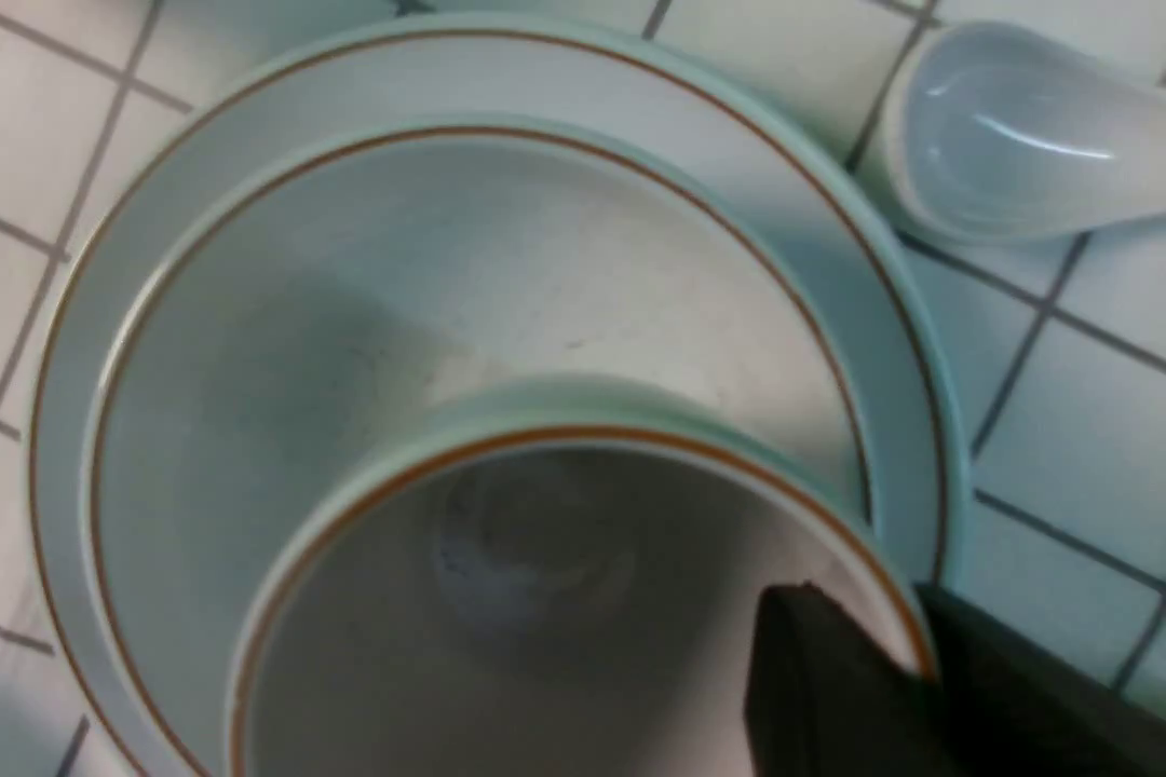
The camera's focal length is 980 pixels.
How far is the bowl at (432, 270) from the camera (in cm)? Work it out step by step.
True size: about 15.2 cm
Edge pixels: (84, 533), (771, 251)
Size in pixels = sqrt((771 - 84)^2 + (533 - 251)^2) = 743 px
Distance = focal length * true size / size in pixels = 980 * 15.2 / 743 = 20.0 cm
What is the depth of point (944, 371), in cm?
19.6
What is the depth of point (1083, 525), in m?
0.20
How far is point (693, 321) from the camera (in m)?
0.20
